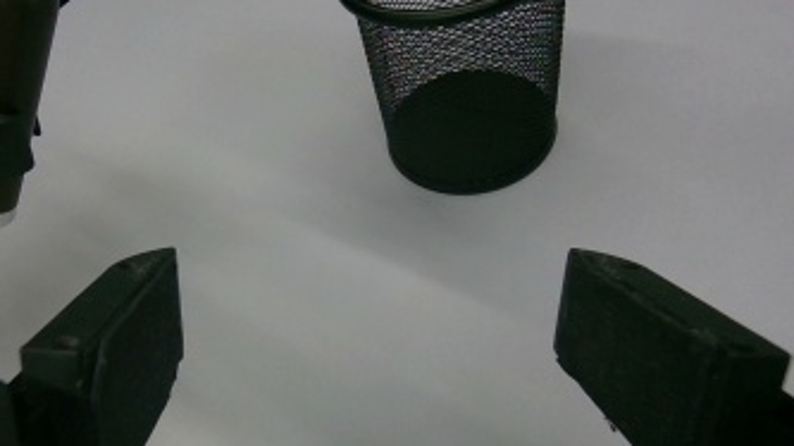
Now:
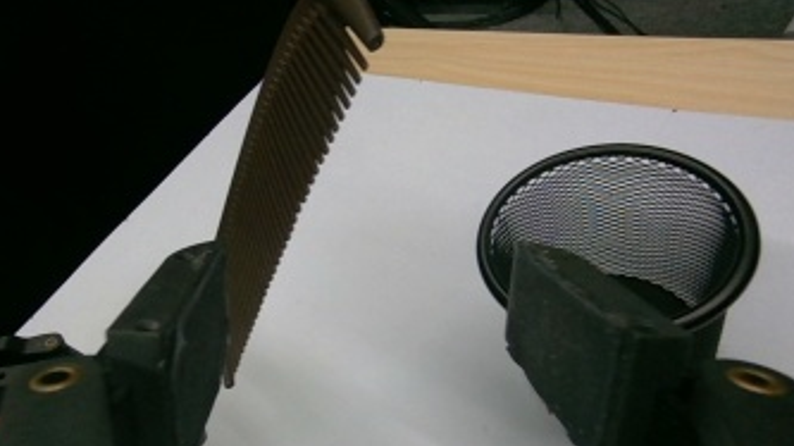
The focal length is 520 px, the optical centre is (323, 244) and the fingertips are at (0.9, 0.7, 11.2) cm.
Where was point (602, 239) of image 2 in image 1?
[466, 10]
